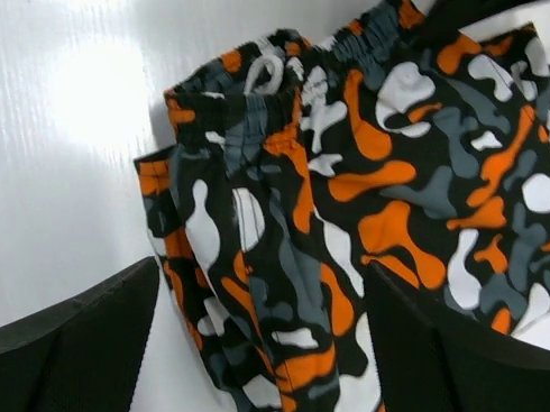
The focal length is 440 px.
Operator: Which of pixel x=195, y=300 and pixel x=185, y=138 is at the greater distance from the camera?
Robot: pixel x=195, y=300
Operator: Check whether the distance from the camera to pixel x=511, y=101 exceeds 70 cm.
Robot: no
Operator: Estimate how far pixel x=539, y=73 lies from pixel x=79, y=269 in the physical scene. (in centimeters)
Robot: about 32.1 cm
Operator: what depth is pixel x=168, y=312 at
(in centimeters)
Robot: about 25.5 cm
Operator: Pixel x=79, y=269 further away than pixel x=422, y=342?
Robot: yes
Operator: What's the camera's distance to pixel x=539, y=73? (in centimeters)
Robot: about 29.8 cm
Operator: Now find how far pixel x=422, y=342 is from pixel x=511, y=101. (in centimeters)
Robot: about 23.5 cm
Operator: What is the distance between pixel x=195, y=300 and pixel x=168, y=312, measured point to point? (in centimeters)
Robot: about 2.4 cm
